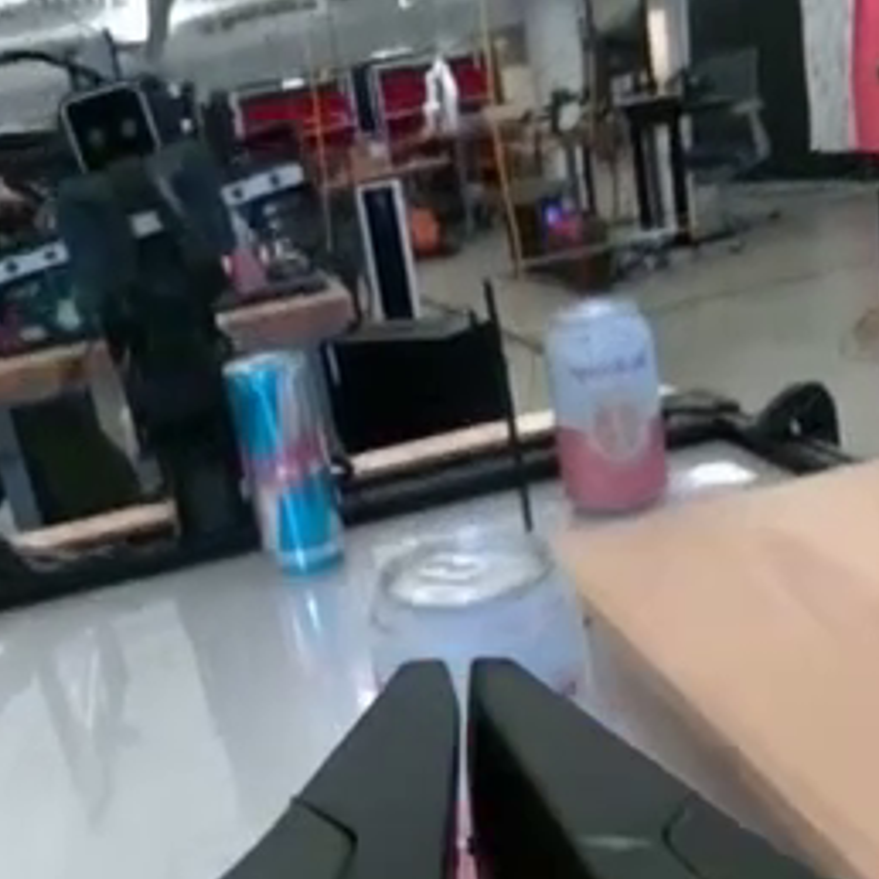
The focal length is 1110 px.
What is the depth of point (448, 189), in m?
4.54
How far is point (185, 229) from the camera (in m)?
0.55
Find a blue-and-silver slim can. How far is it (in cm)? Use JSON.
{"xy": [277, 410], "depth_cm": 66.2}
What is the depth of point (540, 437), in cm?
82.8
